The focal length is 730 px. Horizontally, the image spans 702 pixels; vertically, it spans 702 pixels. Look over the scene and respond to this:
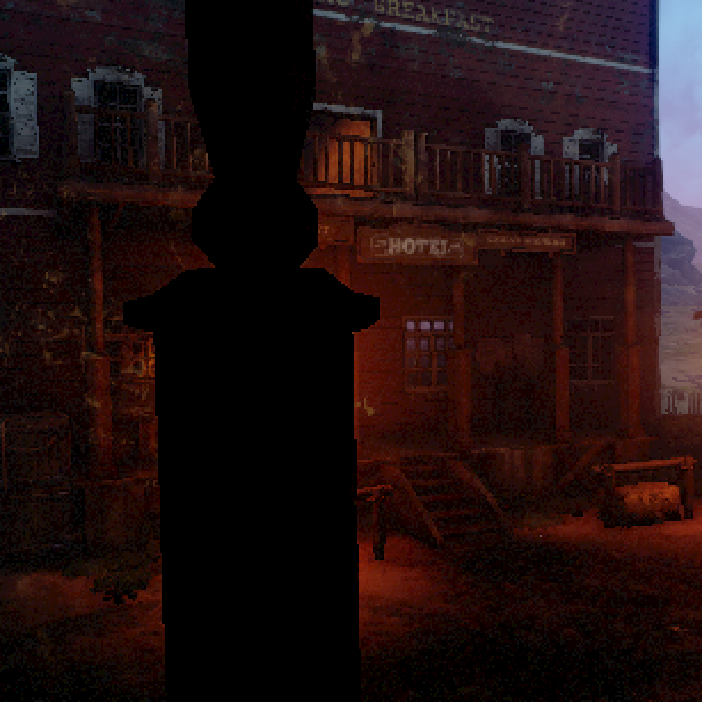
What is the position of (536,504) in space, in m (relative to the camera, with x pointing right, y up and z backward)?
(3.09, -2.57, -12.03)

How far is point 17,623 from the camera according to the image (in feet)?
23.4

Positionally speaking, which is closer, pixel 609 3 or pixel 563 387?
pixel 563 387

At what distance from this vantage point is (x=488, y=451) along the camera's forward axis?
1191cm

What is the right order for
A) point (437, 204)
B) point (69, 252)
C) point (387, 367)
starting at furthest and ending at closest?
1. point (387, 367)
2. point (69, 252)
3. point (437, 204)

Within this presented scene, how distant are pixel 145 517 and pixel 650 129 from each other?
14.2 metres

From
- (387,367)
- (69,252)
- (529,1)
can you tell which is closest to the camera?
(69,252)

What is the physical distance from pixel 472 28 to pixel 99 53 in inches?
293

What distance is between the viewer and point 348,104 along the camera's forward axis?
14.3 meters

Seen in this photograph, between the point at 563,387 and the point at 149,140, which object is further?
the point at 563,387

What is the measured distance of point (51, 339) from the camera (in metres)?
12.2

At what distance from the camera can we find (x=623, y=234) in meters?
13.2

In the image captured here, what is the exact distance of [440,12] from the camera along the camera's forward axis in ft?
49.6

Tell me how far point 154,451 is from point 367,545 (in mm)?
3878

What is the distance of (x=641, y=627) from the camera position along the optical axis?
21.7 ft

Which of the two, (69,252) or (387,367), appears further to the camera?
(387,367)

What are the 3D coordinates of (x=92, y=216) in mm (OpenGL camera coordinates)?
(-3432, 1773, -9874)

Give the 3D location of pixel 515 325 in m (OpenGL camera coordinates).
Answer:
(3.53, 0.51, -15.68)

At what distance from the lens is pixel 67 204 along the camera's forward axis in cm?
985

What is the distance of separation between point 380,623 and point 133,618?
248 cm

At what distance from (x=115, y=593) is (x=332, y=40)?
10839 mm

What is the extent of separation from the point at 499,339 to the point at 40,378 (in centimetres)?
897

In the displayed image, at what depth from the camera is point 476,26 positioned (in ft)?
50.7
